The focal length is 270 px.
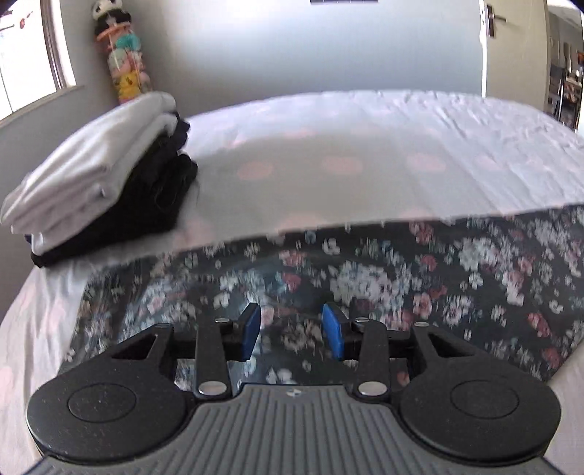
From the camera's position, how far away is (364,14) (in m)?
1.220

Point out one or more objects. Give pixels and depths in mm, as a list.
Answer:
- bed (347, 154): 488 mm

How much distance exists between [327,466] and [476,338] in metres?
0.215

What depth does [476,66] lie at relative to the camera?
1.270 m

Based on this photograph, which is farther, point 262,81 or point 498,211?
point 262,81

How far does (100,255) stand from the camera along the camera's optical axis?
363mm

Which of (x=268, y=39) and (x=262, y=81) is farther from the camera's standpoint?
(x=262, y=81)

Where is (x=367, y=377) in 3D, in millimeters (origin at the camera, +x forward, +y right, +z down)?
(65, 20, 36)

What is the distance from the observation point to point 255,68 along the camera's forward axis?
1.509m

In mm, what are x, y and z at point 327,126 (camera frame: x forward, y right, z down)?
(622, 83, -290)

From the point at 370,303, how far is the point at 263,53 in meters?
1.780

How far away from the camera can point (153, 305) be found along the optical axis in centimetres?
24.4

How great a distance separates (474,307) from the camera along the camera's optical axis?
0.209 m

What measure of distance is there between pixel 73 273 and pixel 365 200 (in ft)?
1.574

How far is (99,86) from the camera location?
4.026 ft

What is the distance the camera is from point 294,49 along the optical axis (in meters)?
1.416

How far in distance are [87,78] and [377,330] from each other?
200.7cm

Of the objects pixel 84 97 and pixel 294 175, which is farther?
pixel 84 97
